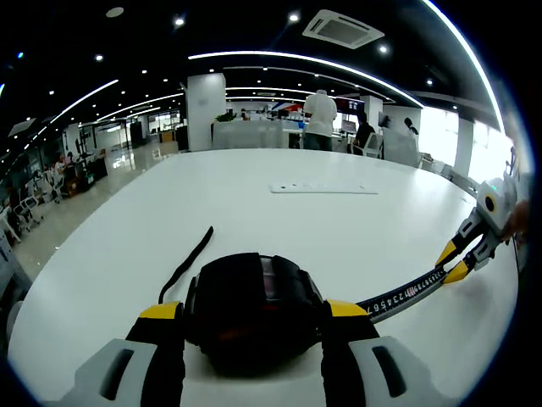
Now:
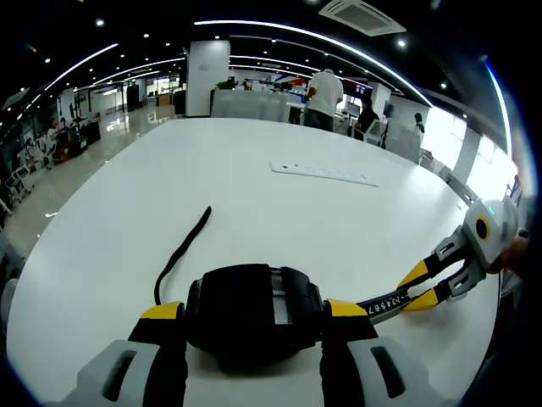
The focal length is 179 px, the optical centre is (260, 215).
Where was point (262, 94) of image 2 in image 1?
[260, 123]
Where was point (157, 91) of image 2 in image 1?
[160, 128]
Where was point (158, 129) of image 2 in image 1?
[162, 163]
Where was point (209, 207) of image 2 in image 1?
[211, 227]
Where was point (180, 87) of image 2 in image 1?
[181, 123]
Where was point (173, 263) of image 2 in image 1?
[177, 276]
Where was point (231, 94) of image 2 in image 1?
[230, 126]
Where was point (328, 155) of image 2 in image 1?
[326, 172]
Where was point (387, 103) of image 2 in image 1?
[381, 115]
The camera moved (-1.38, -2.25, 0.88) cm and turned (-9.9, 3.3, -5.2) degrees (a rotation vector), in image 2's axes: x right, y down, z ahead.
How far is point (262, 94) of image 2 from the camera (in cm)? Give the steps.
Same point in image 1: (260, 123)
Lens distortion: too large to triangulate
Depth ≈ 96.3 cm
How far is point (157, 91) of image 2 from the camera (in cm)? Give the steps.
Same point in image 1: (160, 128)
Lens distortion: too large to triangulate
Depth ≈ 396.9 cm
